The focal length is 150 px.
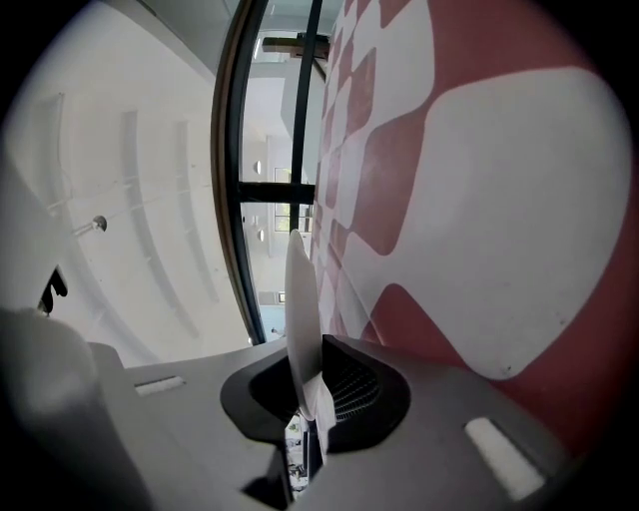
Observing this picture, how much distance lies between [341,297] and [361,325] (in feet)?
0.169

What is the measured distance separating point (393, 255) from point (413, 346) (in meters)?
0.051

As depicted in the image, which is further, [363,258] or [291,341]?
[363,258]

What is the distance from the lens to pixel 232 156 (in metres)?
0.324

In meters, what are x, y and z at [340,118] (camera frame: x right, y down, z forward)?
(0.029, -0.195, 0.164)

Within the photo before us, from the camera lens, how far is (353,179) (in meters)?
0.134

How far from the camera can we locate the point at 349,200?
14.4 cm

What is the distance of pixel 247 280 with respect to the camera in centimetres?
55.9

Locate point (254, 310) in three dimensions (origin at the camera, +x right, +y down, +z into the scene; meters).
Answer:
(-0.306, 0.240, 0.650)

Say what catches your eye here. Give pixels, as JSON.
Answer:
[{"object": "checked cloth", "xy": [479, 199]}, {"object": "plate", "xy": [301, 299]}]

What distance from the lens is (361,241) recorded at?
0.121 metres

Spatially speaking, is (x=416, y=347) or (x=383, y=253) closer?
(x=416, y=347)

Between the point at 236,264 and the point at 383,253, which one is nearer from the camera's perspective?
the point at 383,253

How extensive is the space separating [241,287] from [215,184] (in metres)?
0.382

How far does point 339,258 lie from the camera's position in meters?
0.176

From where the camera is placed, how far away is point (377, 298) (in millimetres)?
97

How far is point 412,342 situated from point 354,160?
15.5cm

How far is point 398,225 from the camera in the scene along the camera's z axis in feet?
0.252
